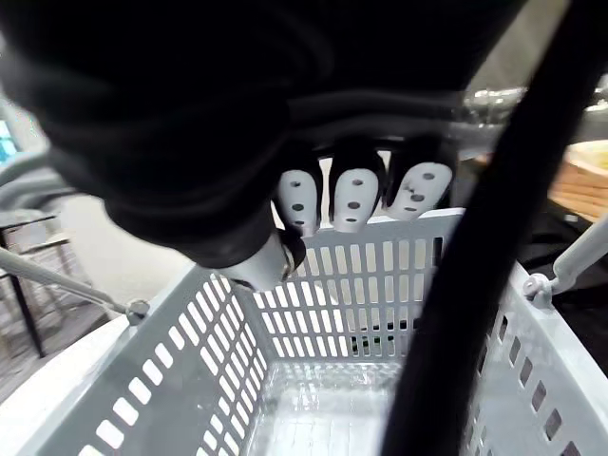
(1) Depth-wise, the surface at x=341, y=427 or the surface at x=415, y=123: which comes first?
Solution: the surface at x=415, y=123
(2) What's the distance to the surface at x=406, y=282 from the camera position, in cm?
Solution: about 28 centimetres
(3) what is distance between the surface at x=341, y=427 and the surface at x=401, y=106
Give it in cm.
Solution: about 34 centimetres
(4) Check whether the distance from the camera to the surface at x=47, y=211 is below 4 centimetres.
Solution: no
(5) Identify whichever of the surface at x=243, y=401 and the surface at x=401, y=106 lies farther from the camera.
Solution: the surface at x=243, y=401
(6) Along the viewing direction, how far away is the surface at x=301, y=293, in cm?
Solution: about 31 centimetres
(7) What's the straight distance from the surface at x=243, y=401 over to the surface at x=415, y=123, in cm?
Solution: about 32 centimetres
